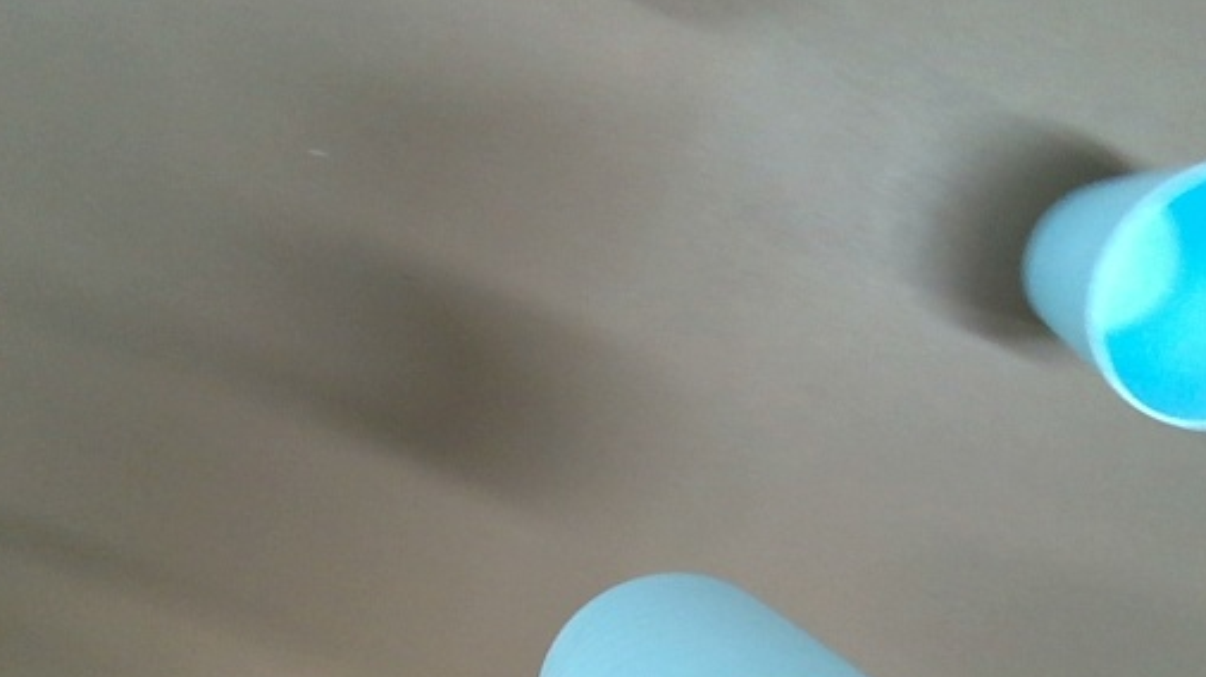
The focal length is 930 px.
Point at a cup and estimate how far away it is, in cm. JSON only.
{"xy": [1190, 280], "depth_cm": 32.0}
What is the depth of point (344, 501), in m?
0.396
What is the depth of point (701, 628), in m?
0.178
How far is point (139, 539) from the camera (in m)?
0.409
